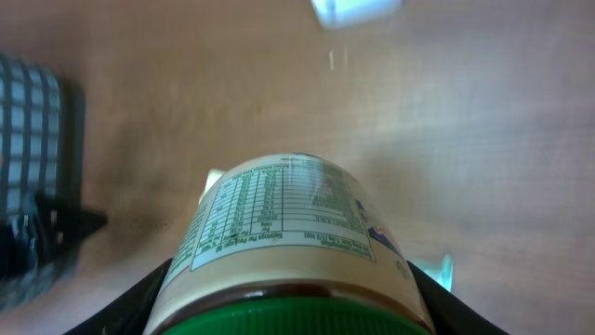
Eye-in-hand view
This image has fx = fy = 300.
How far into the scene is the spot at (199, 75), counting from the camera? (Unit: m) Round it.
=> 0.42
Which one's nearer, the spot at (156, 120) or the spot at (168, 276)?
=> spot at (168, 276)
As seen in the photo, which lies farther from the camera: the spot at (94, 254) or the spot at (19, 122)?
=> spot at (94, 254)
